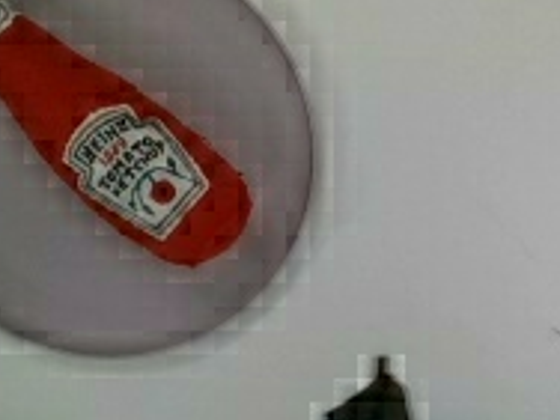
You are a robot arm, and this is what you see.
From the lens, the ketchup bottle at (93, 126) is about 46.6 cm away.
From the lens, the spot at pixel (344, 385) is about 47.3 cm away.
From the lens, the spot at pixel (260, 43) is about 49.9 cm away.
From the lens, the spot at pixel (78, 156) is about 46.6 cm away.
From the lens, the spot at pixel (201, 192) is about 46.2 cm away.
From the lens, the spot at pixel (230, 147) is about 49.7 cm away.
